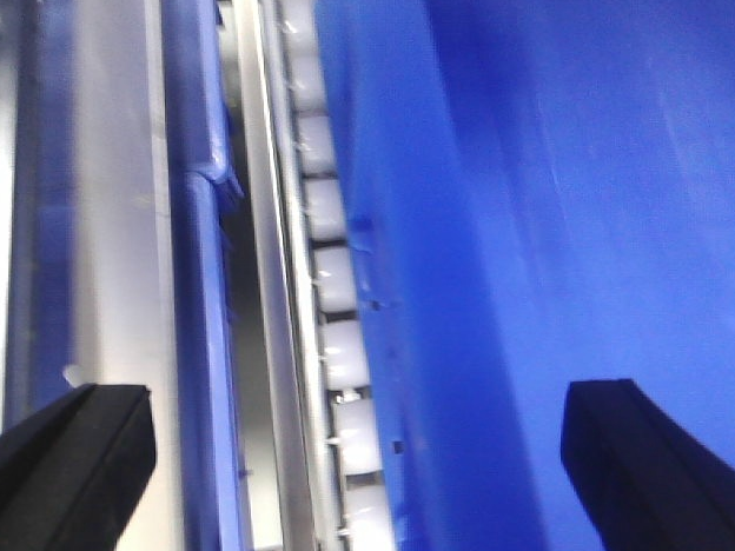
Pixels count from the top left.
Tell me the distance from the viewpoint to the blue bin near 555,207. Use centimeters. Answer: about 27.7cm
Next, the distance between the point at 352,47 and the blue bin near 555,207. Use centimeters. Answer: about 15.4cm
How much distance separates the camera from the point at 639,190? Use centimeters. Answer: about 28.2cm
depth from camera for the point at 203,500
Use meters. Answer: about 0.224m
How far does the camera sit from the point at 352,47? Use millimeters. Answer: about 158mm
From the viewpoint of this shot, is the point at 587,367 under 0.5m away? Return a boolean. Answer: true
